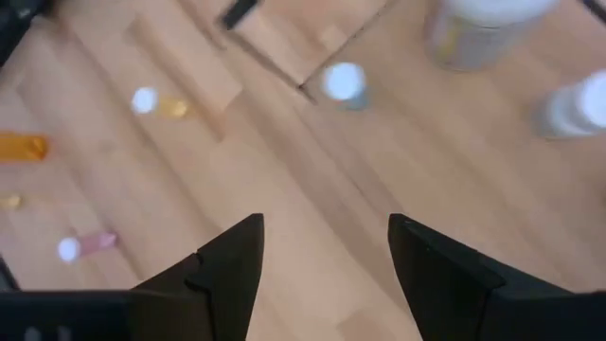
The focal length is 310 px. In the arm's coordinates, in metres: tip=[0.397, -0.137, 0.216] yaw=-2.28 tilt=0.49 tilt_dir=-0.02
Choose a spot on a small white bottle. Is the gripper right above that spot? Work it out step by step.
Small white bottle: pixel (571, 115)
Spot straight below the gripper: (377, 194)
Error right in the image ≈ 0.124 m
Error up in the image ≈ 0.058 m
Image right, in the arm's axes = (cos(yaw), sin(yaw)) = (cos(-2.28), sin(-2.28)) = (-0.651, -0.759)
Image up, in the arm's axes = (-sin(yaw), cos(yaw)) = (0.759, -0.651)
Move = error right × image right + error up × image up = 0.124 × (-0.651, -0.759) + 0.058 × (0.759, -0.651) = (-0.037, -0.132) m
Target = tip + move = (0.397, -0.137) + (-0.037, -0.132) = (0.360, -0.269) m
Distance to move = √((-0.037)² + (-0.132)²) = 0.137 m
Lined up (within 0.02 m)? 0.137 ≥ 0.02, so no
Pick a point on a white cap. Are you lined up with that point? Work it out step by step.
White cap: pixel (344, 75)
Spot straight below the gripper: (377, 194)
Error right in the image ≈ -0.015 m
Error up in the image ≈ 0.090 m
Image right, in the arm's axes = (cos(yaw), sin(yaw)) = (cos(-2.28), sin(-2.28)) = (-0.651, -0.759)
Image up, in the arm's axes = (-sin(yaw), cos(yaw)) = (0.759, -0.651)
Move = error right × image right + error up × image up = -0.015 × (-0.651, -0.759) + 0.090 × (0.759, -0.651) = (0.078, -0.047) m
Target = tip + move = (0.397, -0.137) + (0.078, -0.047) = (0.475, -0.184) m
Distance to move = √(0.078² + (-0.047)²) = 0.091 m
Lined up (within 0.02 m)? 0.091 ≥ 0.02, so no
